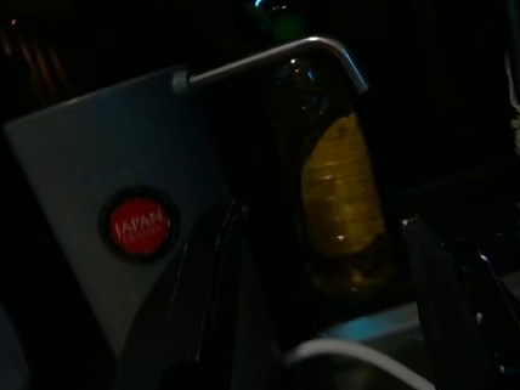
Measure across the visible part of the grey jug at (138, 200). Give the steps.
Actual size ≈ 11.7 cm
Opposite edges: (58, 241), (217, 162)
Size in the image = √((217 - 58)² + (241 - 162)²) = 178 px
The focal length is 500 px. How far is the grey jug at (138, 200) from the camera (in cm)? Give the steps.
Distance from the camera = focal length · actual size / size in the image = 500 · 11.7 / 178 = 32.9 cm
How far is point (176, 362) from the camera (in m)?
0.07
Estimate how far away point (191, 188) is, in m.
0.33
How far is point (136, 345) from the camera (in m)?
0.07
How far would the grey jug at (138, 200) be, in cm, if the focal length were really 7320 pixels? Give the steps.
Distance from the camera = focal length · actual size / size in the image = 7320 · 11.7 / 178 = 481.1 cm
